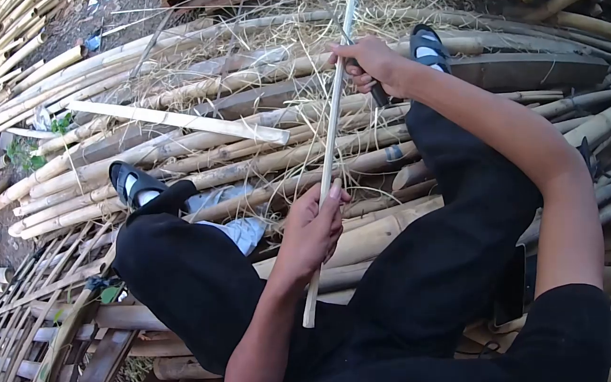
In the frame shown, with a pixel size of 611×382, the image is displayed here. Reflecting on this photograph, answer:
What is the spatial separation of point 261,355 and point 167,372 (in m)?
0.435

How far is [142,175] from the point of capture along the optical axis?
0.687m

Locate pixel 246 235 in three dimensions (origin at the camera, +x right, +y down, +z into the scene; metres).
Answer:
(-0.151, 0.115, 0.728)

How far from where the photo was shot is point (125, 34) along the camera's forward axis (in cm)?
114.6

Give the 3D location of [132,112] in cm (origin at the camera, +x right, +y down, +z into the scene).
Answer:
(-56.0, -25.5, 80.1)

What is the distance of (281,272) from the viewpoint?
1.051 ft

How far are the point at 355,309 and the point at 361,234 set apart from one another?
6.27 inches

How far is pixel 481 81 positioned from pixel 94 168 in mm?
1235

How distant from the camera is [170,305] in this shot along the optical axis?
327 millimetres

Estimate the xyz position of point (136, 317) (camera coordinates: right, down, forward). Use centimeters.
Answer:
(-35.5, 27.1, 49.8)

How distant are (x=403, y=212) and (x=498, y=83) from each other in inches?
22.89

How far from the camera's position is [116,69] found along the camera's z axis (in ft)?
3.198

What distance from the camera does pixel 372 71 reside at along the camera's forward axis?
0.349 metres

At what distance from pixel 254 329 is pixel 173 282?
0.386 ft

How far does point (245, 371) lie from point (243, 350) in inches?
1.26

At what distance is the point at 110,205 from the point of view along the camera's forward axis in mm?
779

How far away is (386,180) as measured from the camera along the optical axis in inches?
30.00

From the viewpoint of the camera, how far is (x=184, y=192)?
63.5 centimetres
